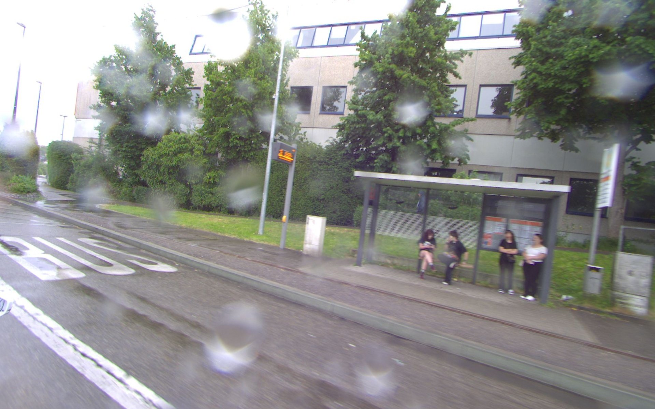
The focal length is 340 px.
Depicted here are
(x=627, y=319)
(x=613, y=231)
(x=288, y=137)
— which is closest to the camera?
(x=627, y=319)

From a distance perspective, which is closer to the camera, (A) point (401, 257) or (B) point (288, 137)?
(A) point (401, 257)

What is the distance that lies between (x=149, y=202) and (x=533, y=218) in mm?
21470

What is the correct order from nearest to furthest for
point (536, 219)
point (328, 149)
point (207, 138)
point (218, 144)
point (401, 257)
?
1. point (536, 219)
2. point (401, 257)
3. point (328, 149)
4. point (218, 144)
5. point (207, 138)

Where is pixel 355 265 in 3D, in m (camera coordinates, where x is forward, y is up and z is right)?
(9.50, -1.40, 0.77)

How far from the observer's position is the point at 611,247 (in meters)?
12.7

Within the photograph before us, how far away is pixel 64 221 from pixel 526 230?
46.6ft

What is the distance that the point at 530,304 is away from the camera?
25.2 feet

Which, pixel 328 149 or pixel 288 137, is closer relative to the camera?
pixel 328 149

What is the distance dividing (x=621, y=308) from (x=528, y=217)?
2.61 metres

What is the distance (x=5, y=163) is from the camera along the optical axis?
17.7 meters

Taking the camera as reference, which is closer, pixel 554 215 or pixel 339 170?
pixel 554 215

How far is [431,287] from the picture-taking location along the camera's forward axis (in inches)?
314

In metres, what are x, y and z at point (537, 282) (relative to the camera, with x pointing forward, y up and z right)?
(7.83, -1.54, 4.84)

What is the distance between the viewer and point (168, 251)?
7909 mm

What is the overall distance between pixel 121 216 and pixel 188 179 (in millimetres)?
6481

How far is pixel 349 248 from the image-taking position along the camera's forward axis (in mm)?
11298

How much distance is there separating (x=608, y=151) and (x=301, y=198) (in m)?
12.6

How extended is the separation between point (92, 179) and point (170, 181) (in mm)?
8697

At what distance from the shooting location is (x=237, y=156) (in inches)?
774

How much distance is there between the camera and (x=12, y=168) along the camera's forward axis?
17.8m

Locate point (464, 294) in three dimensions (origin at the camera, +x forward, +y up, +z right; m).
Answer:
(7.59, -1.76, 3.04)

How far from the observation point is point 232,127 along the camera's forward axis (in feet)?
61.2
